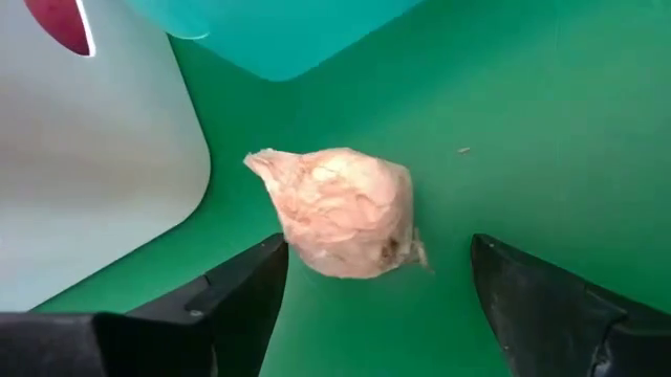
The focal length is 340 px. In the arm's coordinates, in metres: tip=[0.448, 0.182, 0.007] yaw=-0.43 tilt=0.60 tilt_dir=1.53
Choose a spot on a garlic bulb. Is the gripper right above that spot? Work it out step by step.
Garlic bulb: pixel (341, 209)
Where the gripper would land: (369, 250)
Error right in the picture ≈ -0.005 m
Error up in the picture ≈ 0.010 m
Picture right, in the arm's axes = (cos(yaw), sin(yaw)) = (cos(-0.43), sin(-0.43)) = (0.909, -0.417)
Picture up, in the arm's axes = (-sin(yaw), cos(yaw)) = (0.417, 0.909)
Move = error right × picture right + error up × picture up = -0.005 × (0.909, -0.417) + 0.010 × (0.417, 0.909) = (0.000, 0.011) m
Target = tip + move = (0.448, 0.182) + (0.000, 0.011) = (0.448, 0.193) m
Distance to move = √(0.000² + 0.011²) = 0.011 m
Lined up (within 0.02 m)? 0.011 < 0.02, so yes
